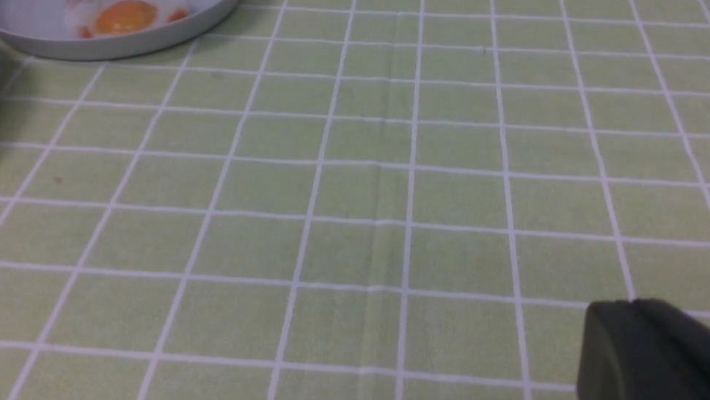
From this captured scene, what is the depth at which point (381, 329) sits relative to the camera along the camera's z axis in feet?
0.898

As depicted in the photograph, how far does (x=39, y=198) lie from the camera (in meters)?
0.331

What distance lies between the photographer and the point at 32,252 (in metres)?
0.306

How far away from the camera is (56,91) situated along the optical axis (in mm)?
394

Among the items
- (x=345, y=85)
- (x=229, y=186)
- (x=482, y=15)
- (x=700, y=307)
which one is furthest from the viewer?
(x=482, y=15)

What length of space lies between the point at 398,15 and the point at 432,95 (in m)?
0.093

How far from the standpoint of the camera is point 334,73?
15.96 inches

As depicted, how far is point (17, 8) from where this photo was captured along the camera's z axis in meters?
0.458

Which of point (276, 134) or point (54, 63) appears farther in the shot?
point (54, 63)

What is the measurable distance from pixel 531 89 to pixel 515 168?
0.237ft

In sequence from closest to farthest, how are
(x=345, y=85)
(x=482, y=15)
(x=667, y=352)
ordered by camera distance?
1. (x=667, y=352)
2. (x=345, y=85)
3. (x=482, y=15)

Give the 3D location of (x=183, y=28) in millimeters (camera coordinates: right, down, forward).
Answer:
(-108, -107, 417)

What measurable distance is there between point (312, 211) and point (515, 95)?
0.483 ft

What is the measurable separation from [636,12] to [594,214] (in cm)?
20.7

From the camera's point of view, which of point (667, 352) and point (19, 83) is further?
point (19, 83)

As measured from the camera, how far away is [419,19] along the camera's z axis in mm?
449

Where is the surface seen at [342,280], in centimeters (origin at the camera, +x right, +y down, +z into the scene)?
(-0.5, 3.5, 29.2)

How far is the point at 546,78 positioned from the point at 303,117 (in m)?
0.149

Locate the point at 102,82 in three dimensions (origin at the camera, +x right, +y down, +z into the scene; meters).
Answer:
(-0.151, -0.070, 0.400)

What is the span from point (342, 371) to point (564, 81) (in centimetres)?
23.3

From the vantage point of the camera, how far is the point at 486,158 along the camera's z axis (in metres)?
0.347

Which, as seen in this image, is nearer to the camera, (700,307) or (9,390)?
(9,390)

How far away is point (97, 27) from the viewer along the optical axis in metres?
0.432
